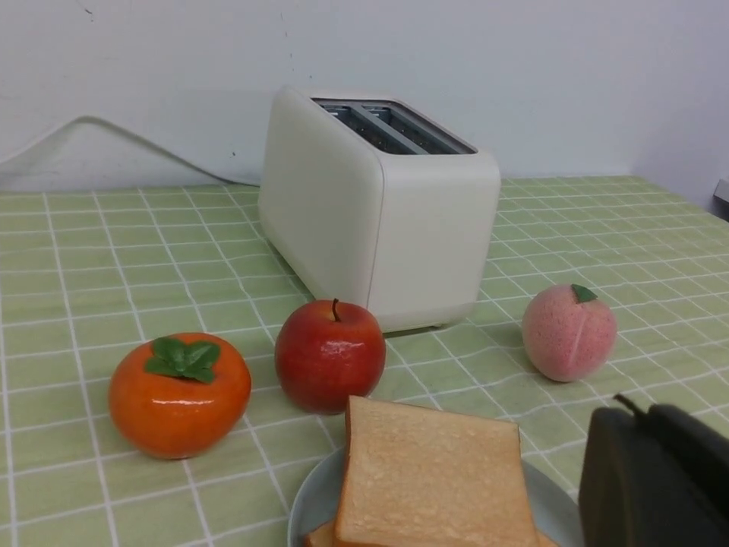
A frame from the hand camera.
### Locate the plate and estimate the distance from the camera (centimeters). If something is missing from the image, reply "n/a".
(552, 506), 43.1 centimetres

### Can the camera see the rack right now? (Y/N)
N

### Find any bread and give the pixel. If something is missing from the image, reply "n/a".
(432, 471)

